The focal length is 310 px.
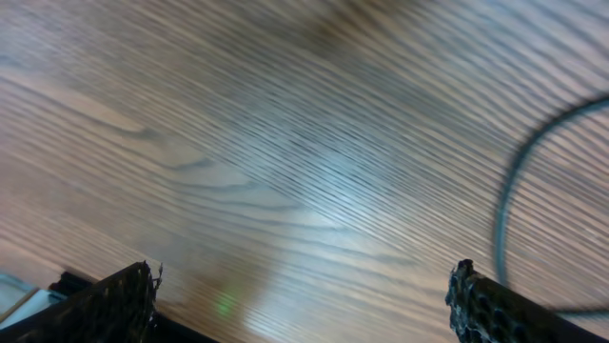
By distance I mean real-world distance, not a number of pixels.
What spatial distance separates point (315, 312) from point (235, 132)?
0.520ft

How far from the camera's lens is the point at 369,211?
0.179 metres

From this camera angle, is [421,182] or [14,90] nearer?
[421,182]

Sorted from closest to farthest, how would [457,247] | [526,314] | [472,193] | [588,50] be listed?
[526,314] → [588,50] → [472,193] → [457,247]

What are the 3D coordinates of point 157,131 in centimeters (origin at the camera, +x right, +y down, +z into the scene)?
(-8.8, -2.4, 18.2)

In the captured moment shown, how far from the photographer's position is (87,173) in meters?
0.215

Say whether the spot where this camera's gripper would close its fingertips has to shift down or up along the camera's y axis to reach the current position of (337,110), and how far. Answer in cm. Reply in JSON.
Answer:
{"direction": "up", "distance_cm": 6.4}

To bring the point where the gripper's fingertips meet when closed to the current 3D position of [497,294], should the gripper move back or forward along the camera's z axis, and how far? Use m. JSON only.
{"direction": "back", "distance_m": 0.020}

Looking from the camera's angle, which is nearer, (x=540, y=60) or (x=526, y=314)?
(x=526, y=314)

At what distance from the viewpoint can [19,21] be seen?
163 millimetres

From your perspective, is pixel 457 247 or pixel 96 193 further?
pixel 96 193

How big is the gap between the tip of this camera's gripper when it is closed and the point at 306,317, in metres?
0.176

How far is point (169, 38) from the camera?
0.150 metres

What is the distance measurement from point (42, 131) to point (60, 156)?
0.019 meters

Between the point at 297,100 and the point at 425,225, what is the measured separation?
101mm

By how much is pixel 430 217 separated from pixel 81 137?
0.222 m

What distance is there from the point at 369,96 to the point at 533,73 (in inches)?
2.60

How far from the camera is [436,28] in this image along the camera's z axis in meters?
0.123

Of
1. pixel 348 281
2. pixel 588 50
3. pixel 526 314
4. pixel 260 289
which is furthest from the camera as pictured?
pixel 260 289

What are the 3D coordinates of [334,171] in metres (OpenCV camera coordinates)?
(0.016, -0.001, 0.170)

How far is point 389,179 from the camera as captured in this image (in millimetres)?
165

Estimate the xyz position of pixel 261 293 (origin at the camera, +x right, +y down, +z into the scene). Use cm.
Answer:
(-3.5, 9.7, 24.6)

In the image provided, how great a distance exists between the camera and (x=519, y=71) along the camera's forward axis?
12.5 cm

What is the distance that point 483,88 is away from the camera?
0.431 feet

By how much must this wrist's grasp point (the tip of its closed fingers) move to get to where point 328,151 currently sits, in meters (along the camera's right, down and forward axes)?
(0.013, -0.044, 0.069)

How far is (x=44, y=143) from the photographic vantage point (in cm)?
20.8

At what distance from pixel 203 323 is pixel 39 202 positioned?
173mm
